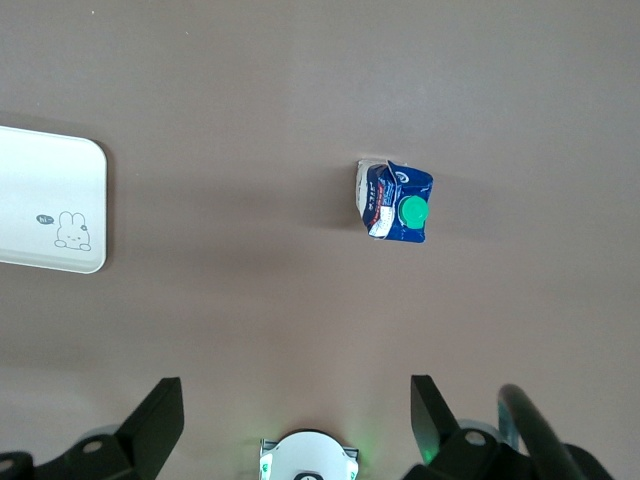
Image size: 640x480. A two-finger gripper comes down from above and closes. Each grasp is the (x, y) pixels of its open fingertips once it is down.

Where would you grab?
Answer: [[357, 212], [434, 223]]

